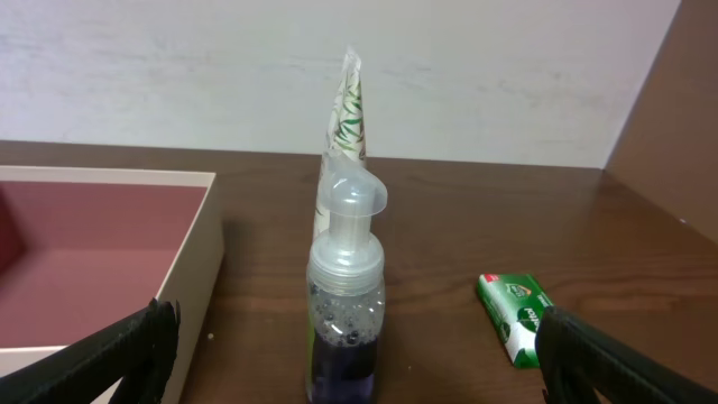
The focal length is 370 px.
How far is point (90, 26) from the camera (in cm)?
48.8
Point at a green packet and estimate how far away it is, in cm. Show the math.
Location: (513, 317)
Edges: (495, 327), (551, 299)
Size in the image = sqrt((551 - 495)^2 + (327 - 299)^2) = 63 px
Physical size ≈ 5.6 cm
Distance from the camera = focal length * physical size / size in the image = 370 * 5.6 / 63 = 32.9 cm
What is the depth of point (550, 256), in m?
0.42
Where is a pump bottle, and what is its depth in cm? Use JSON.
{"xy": [344, 309], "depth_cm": 18.8}
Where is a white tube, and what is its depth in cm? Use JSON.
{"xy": [341, 118], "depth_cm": 25.5}
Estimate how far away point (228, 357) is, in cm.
27.6
